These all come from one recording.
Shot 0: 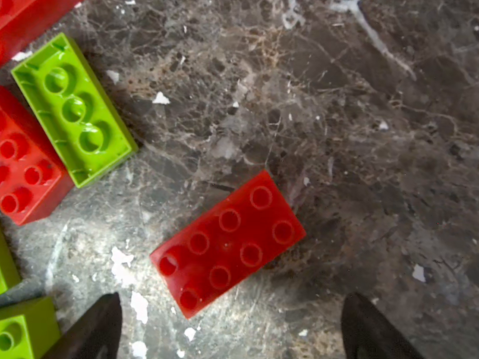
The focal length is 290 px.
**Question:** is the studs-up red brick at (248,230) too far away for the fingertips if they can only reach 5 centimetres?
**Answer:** no

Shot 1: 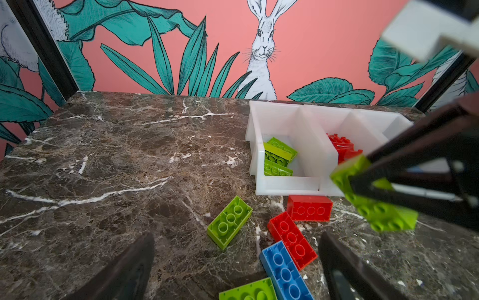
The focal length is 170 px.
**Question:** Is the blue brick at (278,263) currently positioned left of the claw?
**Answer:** no

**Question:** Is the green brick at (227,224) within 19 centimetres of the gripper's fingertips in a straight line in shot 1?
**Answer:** yes

